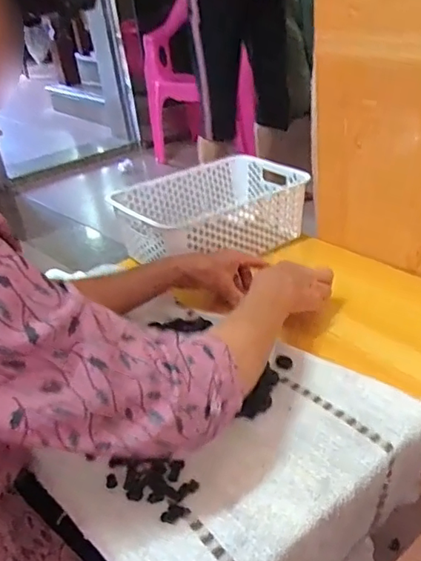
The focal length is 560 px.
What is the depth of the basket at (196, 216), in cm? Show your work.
Edges: (108, 203), (306, 189)
Real size ≈ 34.6 cm
Apparent size = √((306 − 108)² + (203 − 189)²) = 198 px
Depth = focal length × real size ÷ apparent size = 560 × 34.6 ÷ 198 = 97.9 cm
